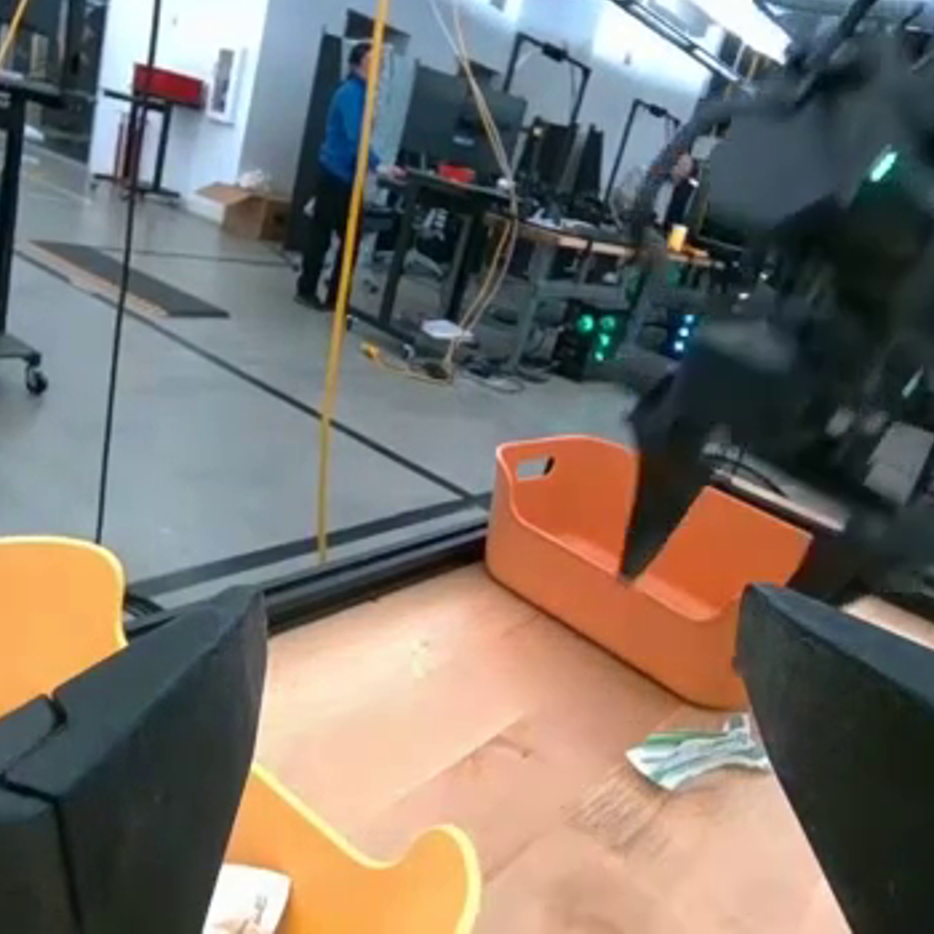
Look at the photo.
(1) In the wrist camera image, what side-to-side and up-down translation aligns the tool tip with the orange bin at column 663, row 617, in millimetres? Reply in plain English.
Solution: To point right at the orange bin at column 663, row 617, I need to shift 118 millimeters to the right and 178 millimeters down.
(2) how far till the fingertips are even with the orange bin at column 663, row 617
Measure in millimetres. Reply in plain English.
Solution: The approach-axis offset between the TCP and the orange bin at column 663, row 617 is 306 millimeters.
